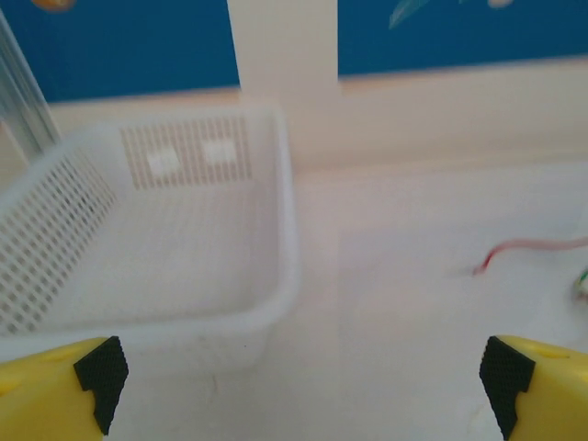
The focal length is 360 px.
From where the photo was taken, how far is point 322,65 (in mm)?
444

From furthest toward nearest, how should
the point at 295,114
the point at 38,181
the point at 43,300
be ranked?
the point at 295,114
the point at 38,181
the point at 43,300

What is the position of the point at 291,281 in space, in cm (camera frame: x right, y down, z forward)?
(-0.2, 3.6, 21.4)

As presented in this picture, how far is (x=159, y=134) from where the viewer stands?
46.8cm

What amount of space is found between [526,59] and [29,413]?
564 millimetres

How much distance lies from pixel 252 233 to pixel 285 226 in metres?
0.161

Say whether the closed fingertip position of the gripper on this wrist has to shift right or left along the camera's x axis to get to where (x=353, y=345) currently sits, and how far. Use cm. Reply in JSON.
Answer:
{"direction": "right", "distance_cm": 4.6}

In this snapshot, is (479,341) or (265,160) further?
(265,160)

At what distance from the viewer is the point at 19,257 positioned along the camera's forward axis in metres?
0.314

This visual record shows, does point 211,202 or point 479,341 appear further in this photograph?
point 211,202

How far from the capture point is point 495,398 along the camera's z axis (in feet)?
0.290

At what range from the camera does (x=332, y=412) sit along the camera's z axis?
0.252 meters

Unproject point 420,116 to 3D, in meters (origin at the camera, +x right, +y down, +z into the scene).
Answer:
(0.170, -0.141, 0.487)

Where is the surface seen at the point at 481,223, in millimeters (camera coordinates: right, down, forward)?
(210, 4, 404)

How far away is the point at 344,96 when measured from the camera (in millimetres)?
467

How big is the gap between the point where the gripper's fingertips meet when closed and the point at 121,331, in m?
0.144

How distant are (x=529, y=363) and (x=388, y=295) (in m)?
0.262

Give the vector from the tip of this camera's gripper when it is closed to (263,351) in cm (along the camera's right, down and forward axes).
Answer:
(-2.7, 7.0, 19.5)

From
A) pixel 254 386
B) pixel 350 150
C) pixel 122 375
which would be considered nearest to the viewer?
pixel 122 375

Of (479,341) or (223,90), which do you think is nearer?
(479,341)

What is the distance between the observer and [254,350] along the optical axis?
0.862 feet

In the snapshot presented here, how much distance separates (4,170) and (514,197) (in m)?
0.611

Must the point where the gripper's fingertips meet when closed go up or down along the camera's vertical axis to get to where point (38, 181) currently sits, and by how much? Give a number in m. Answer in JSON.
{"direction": "up", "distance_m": 0.073}

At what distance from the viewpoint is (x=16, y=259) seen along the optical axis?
309 mm

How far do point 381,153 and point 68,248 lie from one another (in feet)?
1.339

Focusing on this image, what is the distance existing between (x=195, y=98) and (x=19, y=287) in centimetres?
28.5

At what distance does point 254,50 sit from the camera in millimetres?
430
